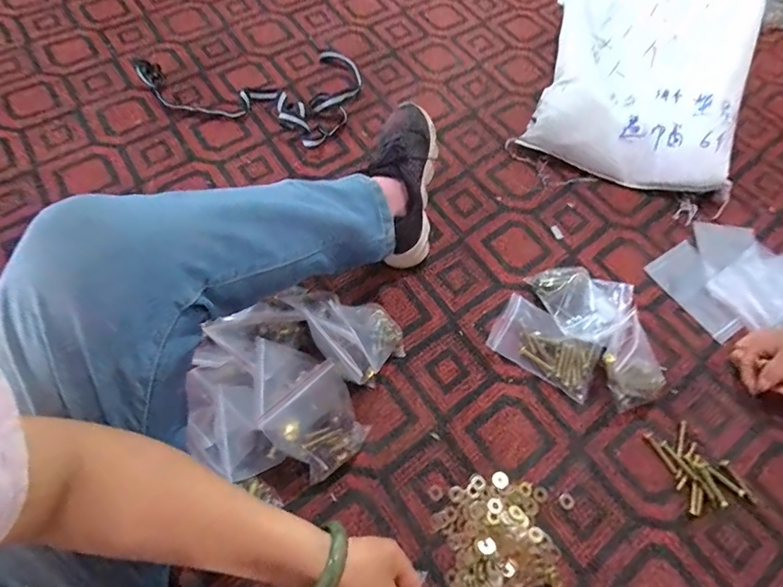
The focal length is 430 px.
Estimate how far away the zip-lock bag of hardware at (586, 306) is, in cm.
61.2
